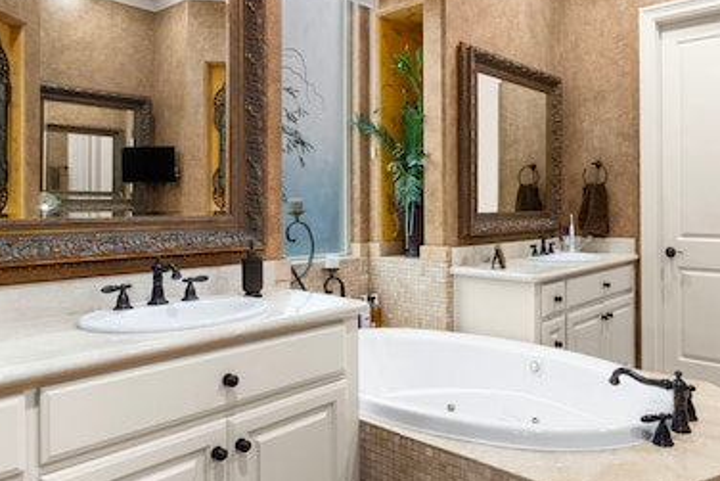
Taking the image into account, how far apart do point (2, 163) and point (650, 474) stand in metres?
1.96

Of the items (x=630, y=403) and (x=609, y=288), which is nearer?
(x=630, y=403)

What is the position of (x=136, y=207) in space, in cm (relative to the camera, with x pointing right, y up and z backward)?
(-72, 12, -209)

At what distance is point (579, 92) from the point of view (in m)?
3.66

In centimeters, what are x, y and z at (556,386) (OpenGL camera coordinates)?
(82, -60, -236)

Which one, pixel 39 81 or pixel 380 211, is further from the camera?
pixel 380 211

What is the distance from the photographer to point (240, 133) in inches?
89.5

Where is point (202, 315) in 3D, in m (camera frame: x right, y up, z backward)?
(-0.49, -0.24, -2.05)

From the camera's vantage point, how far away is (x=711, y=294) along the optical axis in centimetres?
316

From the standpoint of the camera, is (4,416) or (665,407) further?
(665,407)

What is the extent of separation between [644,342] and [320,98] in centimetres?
242

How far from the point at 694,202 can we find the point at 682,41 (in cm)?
98

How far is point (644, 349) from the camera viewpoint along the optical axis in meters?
3.43

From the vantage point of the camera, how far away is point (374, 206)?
3333 mm

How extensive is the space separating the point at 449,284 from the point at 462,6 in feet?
4.88

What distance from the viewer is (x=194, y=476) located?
162 cm

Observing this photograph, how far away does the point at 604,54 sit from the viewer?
3.51 m

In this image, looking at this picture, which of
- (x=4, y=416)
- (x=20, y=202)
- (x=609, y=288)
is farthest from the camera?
(x=609, y=288)

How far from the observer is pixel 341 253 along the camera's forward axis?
3.32m

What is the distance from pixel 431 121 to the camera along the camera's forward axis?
3053 millimetres

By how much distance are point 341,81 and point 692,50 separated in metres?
2.09

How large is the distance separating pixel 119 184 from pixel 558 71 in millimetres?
2860

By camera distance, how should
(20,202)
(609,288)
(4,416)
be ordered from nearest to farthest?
(4,416), (20,202), (609,288)
